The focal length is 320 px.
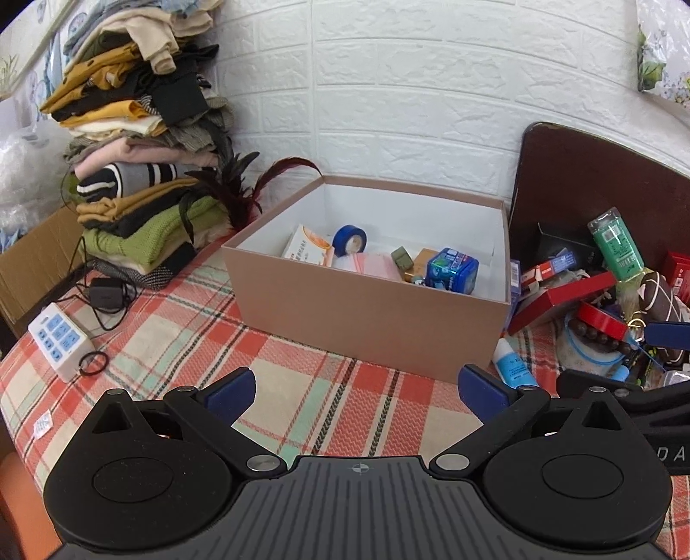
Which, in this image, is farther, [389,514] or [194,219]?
[194,219]

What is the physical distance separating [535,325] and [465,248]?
19.4cm

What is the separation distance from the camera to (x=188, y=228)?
0.42m

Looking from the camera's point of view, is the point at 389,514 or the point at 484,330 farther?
the point at 484,330

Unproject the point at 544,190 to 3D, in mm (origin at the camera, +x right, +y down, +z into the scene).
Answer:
(274, -150, 401)

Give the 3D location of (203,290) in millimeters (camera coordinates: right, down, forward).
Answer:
(-242, -2, 467)

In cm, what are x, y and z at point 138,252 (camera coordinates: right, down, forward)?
(-33.3, -6.1, 40.5)

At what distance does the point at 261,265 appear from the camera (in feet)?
1.08

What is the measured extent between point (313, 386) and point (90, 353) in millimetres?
344

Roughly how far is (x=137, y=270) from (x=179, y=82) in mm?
309

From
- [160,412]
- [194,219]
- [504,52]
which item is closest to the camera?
[160,412]

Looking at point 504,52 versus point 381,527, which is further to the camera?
point 504,52

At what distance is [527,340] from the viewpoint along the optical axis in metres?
0.38

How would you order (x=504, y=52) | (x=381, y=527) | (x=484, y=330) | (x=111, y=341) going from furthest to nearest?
(x=111, y=341) > (x=504, y=52) > (x=484, y=330) > (x=381, y=527)

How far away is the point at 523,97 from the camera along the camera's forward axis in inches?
13.61

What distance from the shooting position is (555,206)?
40.5 centimetres

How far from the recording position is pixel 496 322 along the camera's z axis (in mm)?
262

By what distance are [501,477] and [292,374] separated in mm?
320

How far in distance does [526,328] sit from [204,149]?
572mm

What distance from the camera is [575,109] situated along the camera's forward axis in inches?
12.73

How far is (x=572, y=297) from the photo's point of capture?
0.30m

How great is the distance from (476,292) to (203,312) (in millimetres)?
399

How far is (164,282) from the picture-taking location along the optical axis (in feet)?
1.56
